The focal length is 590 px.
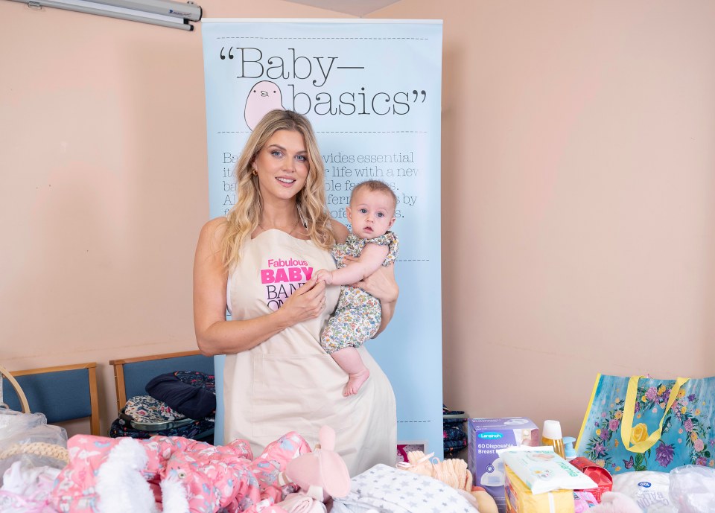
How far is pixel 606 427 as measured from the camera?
2002 mm

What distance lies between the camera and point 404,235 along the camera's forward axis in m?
2.64

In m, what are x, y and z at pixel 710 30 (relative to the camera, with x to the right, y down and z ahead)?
(1.27, -0.81, 2.13)

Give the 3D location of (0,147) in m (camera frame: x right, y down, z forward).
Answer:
(-1.77, -0.54, 2.94)

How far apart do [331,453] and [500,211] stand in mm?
2245

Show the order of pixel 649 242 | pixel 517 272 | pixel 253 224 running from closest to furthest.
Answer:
pixel 253 224
pixel 649 242
pixel 517 272

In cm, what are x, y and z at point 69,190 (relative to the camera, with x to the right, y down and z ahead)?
(-151, -35, 312)

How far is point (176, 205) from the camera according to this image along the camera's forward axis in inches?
135

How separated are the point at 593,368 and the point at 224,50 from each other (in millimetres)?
2104

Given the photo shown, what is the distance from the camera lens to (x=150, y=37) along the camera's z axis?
10.8 ft

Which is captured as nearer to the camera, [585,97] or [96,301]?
[585,97]

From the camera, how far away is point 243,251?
183 cm

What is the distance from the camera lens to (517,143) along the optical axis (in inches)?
115

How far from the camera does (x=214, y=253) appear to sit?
1796 millimetres

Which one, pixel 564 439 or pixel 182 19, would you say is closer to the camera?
pixel 564 439

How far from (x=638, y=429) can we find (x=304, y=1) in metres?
3.04

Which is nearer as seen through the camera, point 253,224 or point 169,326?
point 253,224

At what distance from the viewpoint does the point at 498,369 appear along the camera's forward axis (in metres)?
3.07

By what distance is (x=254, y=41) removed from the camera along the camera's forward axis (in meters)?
2.58

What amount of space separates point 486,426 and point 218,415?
1.30 metres

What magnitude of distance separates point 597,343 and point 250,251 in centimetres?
158

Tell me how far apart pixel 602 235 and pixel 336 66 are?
4.47 ft

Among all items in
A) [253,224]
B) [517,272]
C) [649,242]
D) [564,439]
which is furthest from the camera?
[517,272]
